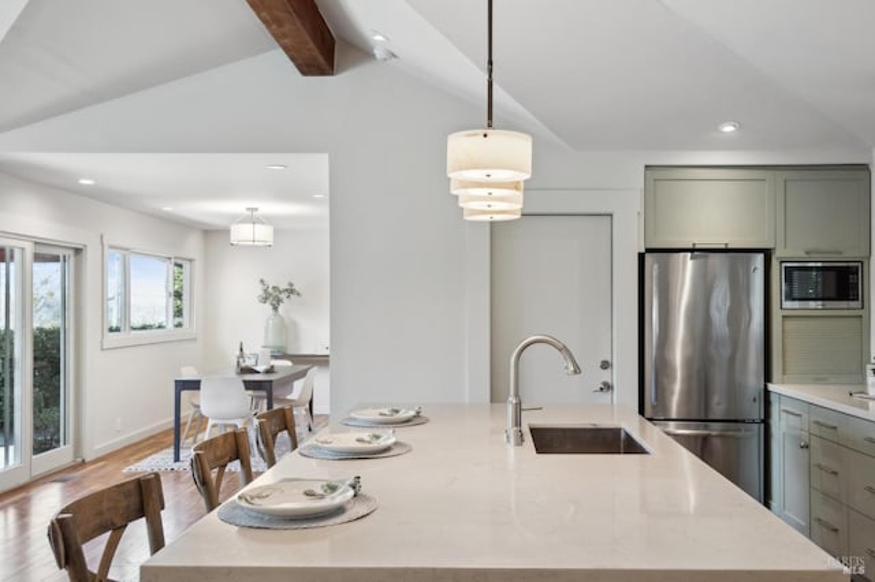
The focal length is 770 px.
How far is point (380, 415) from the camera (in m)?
2.994
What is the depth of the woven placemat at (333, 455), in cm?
234.6
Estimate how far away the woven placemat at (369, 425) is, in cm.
293.5
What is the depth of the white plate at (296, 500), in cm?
169.5
